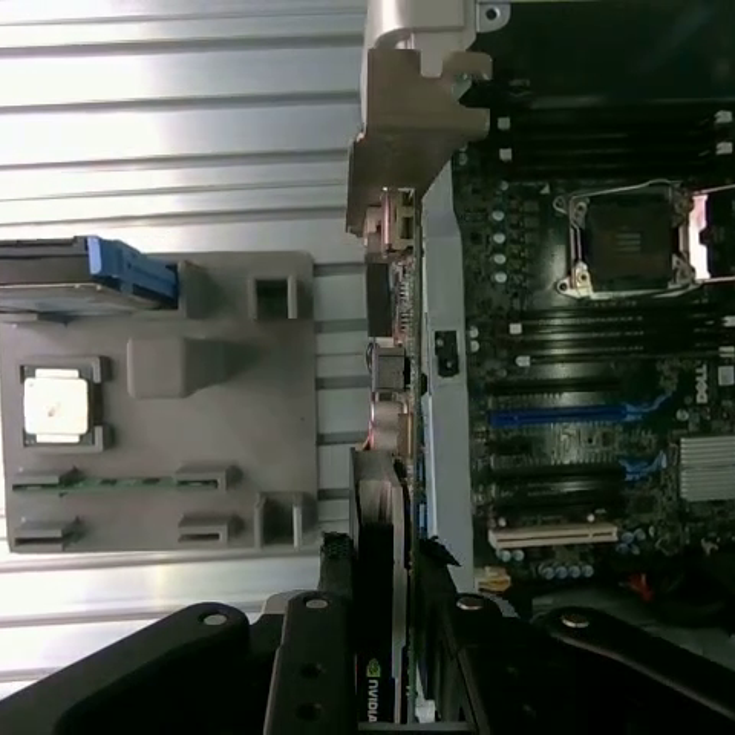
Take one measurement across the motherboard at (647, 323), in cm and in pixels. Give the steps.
True span ≈ 31.4 cm
Edges: (646, 108), (649, 566)
Span in the image = √((649 - 646)² + (566 - 108)²) = 458 px
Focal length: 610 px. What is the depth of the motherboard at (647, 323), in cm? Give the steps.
Distance = focal length · true span / span in the image = 610 · 31.4 / 458 = 41.8 cm
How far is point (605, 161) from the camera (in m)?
0.41
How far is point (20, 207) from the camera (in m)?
0.42
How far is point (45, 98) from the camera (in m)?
0.42
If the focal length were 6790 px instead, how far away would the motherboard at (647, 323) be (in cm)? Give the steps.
Distance = focal length · true span / span in the image = 6790 · 31.4 / 458 = 465.5 cm
